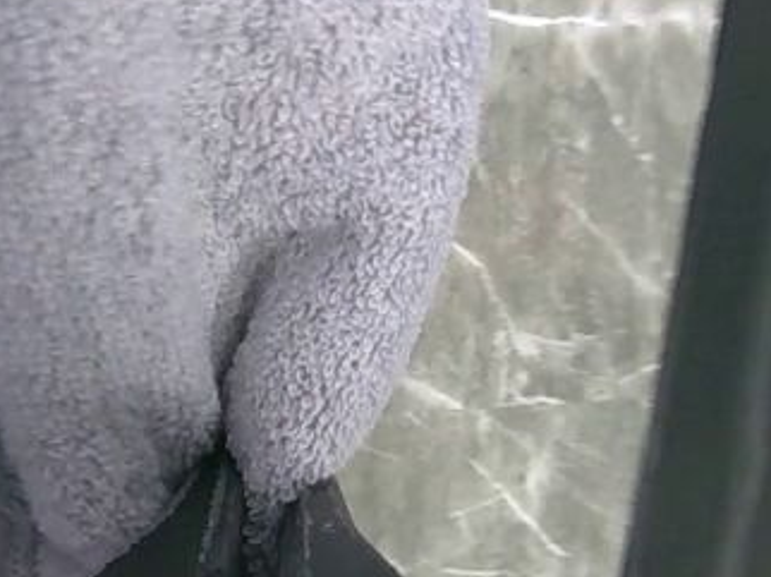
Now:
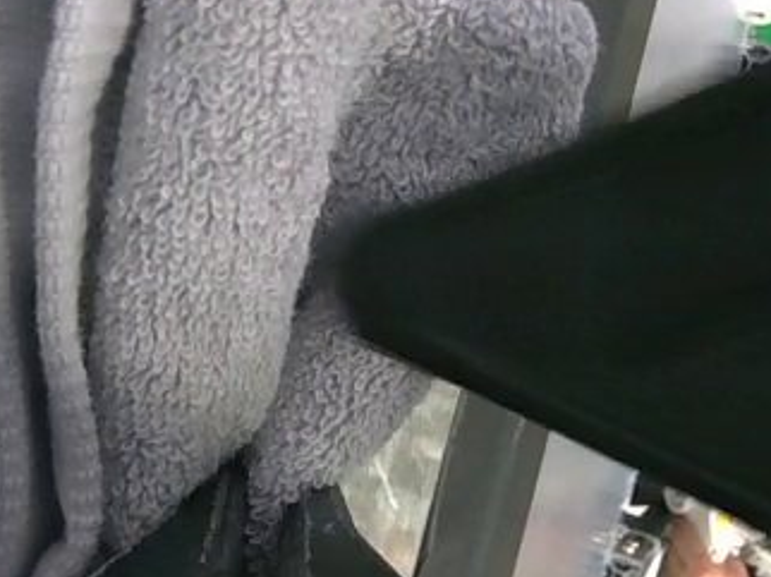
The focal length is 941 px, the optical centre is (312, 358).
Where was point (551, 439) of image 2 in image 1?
out of view
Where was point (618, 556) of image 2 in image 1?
out of view
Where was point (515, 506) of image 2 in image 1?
out of view
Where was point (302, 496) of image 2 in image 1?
on the gripper
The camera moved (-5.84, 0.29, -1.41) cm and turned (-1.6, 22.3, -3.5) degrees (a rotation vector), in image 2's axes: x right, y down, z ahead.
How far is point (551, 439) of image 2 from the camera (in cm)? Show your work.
In image 1: out of view, so can't triangulate
Depth ≈ 40.8 cm
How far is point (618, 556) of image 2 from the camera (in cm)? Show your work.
In image 1: out of view, so can't triangulate
Depth ≈ 76.2 cm
